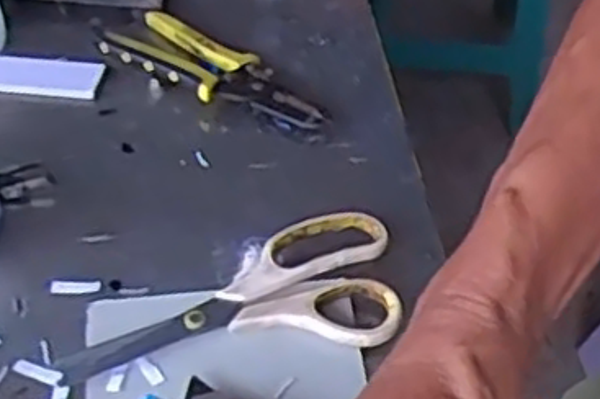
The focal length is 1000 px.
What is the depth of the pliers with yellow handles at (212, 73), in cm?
67.2
